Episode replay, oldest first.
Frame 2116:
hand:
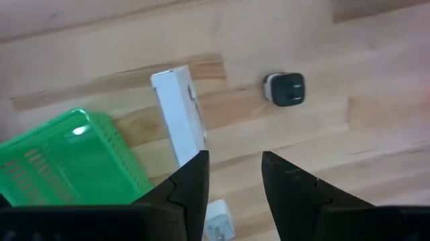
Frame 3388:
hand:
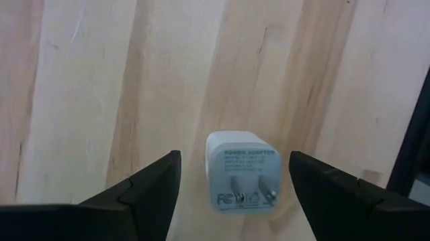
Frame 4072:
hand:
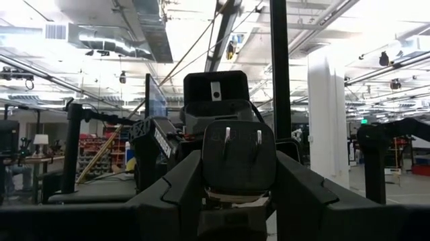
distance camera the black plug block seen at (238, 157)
around 3.6 inches
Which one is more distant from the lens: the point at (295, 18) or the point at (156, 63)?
the point at (156, 63)
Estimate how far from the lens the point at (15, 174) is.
around 139.2 inches
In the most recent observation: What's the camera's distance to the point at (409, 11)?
around 121.8 inches
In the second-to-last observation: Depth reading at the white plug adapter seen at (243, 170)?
around 3.7 inches
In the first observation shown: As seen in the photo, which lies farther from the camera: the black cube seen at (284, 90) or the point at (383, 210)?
the black cube seen at (284, 90)
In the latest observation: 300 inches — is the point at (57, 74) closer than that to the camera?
yep
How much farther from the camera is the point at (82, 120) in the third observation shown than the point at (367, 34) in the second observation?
36.2 inches
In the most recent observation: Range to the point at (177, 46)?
around 142.8 inches
